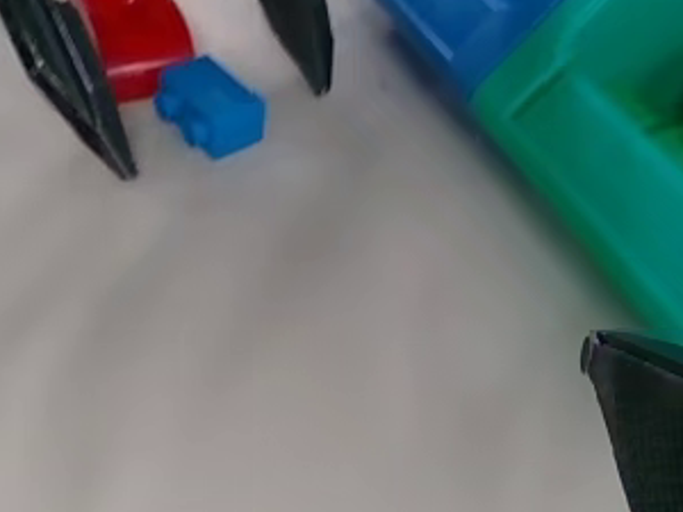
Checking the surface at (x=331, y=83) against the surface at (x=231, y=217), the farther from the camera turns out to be the surface at (x=331, y=83).
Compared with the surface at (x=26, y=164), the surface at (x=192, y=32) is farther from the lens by 58 millimetres.
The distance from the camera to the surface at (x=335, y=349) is 231 millimetres.
